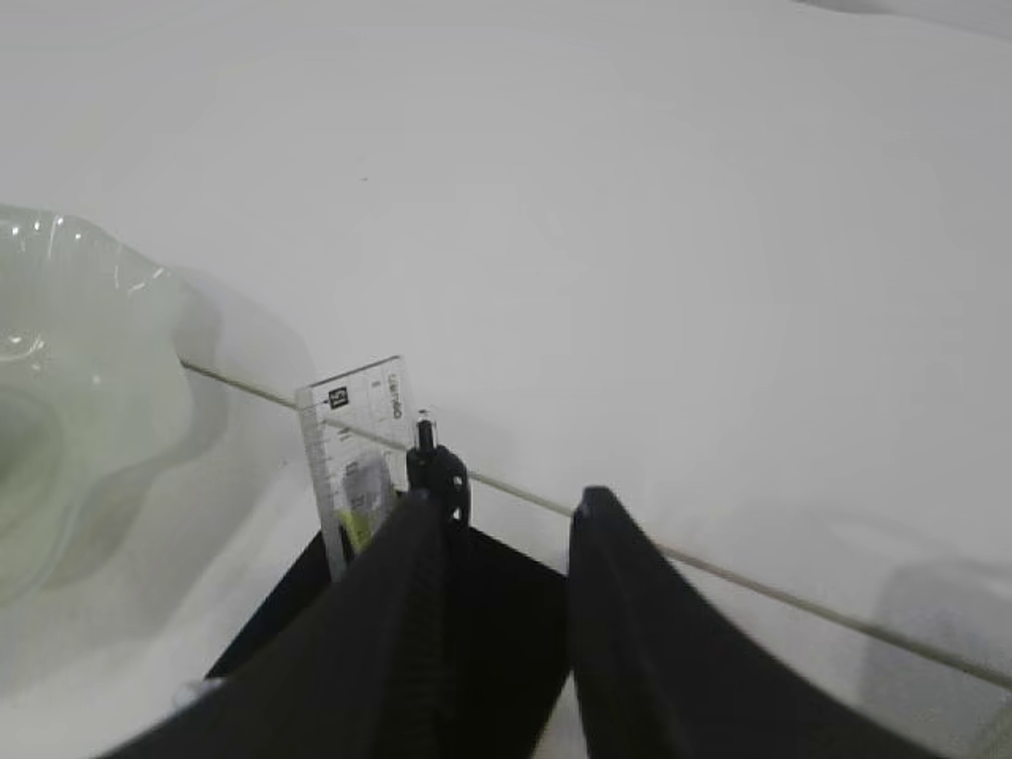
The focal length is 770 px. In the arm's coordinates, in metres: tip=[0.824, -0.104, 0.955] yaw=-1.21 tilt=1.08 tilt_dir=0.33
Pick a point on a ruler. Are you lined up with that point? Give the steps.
Ruler: pixel (356, 415)
Spot straight below the gripper: (473, 675)
Gap right in the image ≈ -0.031 m
Gap up in the image ≈ 0.051 m
Image right, in the arm's axes = (cos(yaw), sin(yaw)) = (cos(-1.21), sin(-1.21)) = (0.353, -0.936)
Image up, in the arm's axes = (-sin(yaw), cos(yaw)) = (0.936, 0.353)
Move = gap right * image right + gap up * image up = -0.031 * (0.353, -0.936) + 0.051 * (0.936, 0.353) = (0.037, 0.047) m
Goal = tip + move = (0.824, -0.104) + (0.037, 0.047) = (0.861, -0.057) m
Distance to move = sqrt(0.037^2 + 0.047^2) = 0.060 m
Lined up (within 0.02 m)? 0.060 >= 0.02, so no
